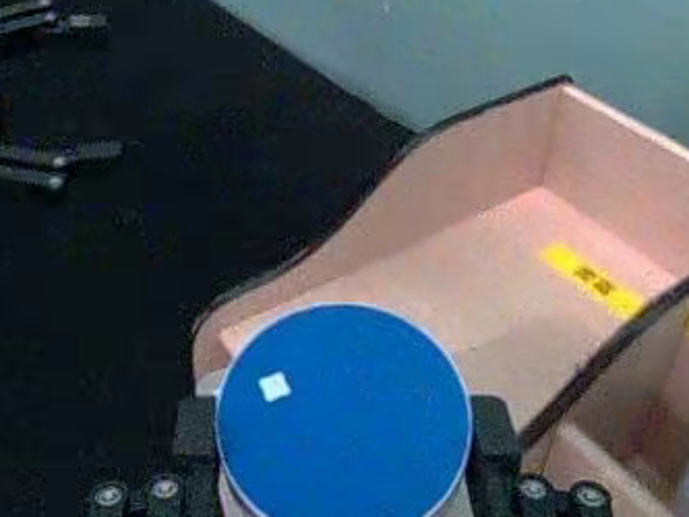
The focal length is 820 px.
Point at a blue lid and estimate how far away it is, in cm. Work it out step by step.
Position in the image: (344, 408)
Endpoints: (218, 426), (470, 426)
Span in pixels = 470 - 218 = 252 px
Actual span ~ 4.6 cm
Depth = focal length * actual span / span in pixels = 820 * 4.6 / 252 = 15.0 cm
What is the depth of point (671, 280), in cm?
33.0
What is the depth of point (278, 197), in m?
0.516
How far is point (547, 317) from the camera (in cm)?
31.5
